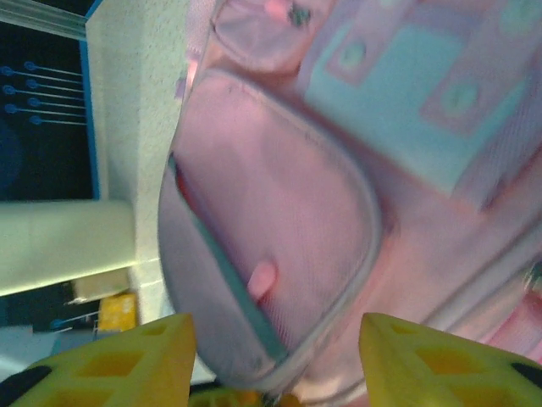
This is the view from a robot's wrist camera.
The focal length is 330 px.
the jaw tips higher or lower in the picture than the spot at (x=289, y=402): higher
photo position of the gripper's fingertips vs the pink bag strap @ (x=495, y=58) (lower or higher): lower
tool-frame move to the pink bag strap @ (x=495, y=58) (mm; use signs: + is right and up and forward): 86, 67, 73
